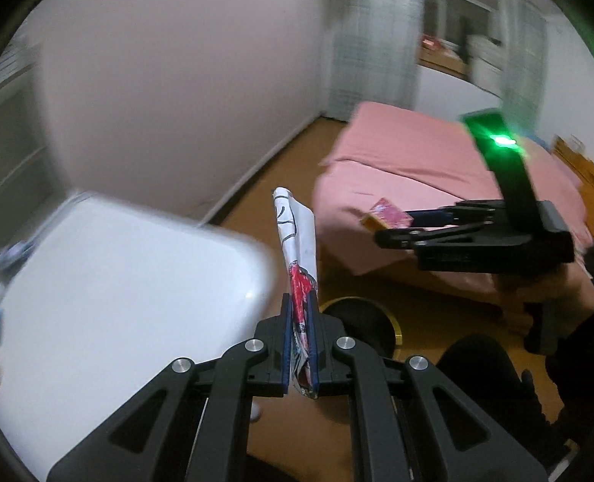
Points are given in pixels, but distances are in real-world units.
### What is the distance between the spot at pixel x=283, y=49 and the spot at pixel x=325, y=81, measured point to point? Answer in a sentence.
I get 49.7 inches.

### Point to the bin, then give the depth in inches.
x=362, y=322, 26.7 inches

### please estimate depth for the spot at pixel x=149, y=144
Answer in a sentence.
The spot at pixel x=149, y=144 sits about 24.1 inches away.

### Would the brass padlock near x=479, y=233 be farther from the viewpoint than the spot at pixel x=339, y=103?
I can't spot any brass padlock.

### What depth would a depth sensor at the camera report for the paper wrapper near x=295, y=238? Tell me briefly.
Around 5.8 inches.

